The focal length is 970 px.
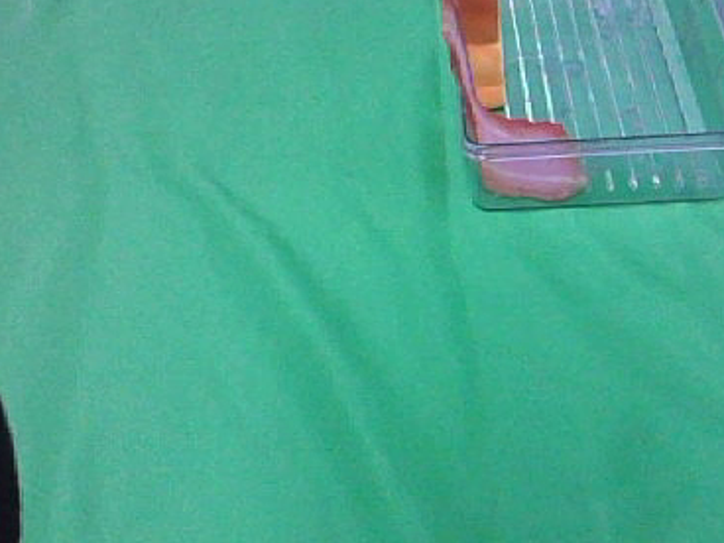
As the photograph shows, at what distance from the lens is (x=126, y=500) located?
38.5cm

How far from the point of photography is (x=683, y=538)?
0.36m

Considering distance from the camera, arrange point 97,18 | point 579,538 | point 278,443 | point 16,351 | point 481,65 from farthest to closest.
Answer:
point 97,18 > point 481,65 > point 16,351 > point 278,443 > point 579,538

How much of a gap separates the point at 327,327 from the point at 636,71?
0.22 metres

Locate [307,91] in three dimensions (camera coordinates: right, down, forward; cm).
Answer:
(-2.9, -9.5, 51.0)

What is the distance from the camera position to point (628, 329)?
1.353 ft

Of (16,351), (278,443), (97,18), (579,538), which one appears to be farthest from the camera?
(97,18)

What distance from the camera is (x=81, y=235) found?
0.46 meters

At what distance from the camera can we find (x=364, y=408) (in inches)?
15.75

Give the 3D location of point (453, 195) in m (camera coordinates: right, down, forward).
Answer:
(0.044, -0.036, 0.461)

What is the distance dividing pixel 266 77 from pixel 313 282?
0.14 metres

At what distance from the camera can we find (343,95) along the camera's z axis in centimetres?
50.7

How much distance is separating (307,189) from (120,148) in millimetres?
101

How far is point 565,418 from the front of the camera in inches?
15.39

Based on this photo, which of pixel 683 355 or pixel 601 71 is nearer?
pixel 683 355

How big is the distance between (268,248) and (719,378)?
20.4 cm

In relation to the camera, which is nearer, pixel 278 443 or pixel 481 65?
pixel 278 443

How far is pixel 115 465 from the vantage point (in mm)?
394

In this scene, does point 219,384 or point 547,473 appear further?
point 219,384

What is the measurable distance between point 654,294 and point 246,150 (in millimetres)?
209

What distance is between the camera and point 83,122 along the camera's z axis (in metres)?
0.51

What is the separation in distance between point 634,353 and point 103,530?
221mm

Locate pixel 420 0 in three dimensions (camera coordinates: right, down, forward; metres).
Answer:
(0.033, -0.155, 0.547)
